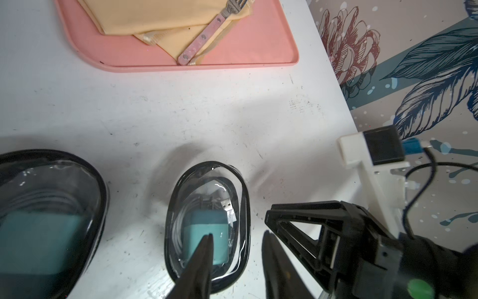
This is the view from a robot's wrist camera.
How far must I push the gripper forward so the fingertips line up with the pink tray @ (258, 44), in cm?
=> About 30.3 cm.
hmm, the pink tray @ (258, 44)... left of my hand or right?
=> Right, no doubt.
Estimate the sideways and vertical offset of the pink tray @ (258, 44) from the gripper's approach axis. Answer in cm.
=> Go 3.8 cm to the right and 10.6 cm up.
